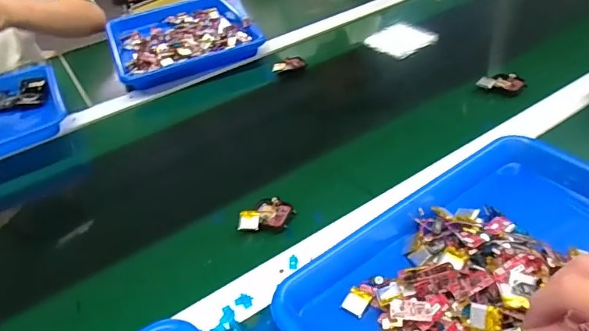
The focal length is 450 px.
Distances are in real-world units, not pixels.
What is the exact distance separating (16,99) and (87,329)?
428 millimetres

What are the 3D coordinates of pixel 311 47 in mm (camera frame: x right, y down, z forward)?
(49, -345, 1309)

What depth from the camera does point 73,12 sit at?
84.8cm

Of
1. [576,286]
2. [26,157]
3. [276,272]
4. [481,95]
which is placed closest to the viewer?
[576,286]

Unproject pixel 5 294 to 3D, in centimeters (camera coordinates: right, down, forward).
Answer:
(-67.9, 30.3, 105.3)

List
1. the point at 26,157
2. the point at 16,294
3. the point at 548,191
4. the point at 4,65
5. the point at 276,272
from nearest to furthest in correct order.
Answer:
the point at 276,272, the point at 548,191, the point at 26,157, the point at 4,65, the point at 16,294

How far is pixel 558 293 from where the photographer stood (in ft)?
0.82

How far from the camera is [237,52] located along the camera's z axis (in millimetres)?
752

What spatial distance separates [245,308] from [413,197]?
7.33 inches

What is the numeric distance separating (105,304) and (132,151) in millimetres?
769

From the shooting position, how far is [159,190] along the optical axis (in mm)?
1194

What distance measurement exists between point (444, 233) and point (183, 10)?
75.1cm

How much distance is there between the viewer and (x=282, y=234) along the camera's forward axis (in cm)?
45.2

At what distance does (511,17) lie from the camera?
1121 mm

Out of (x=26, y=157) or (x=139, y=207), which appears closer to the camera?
(x=26, y=157)

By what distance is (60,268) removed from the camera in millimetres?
1127

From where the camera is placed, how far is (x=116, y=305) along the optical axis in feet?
1.38

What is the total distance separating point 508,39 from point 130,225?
109.8 cm

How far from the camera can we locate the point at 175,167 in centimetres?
117.5

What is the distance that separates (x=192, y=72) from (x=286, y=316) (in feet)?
1.64

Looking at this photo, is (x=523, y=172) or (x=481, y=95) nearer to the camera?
(x=523, y=172)

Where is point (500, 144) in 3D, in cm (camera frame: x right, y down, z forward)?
(21.9, -2.2, 47.6)

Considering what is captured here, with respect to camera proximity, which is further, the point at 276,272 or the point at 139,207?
the point at 139,207
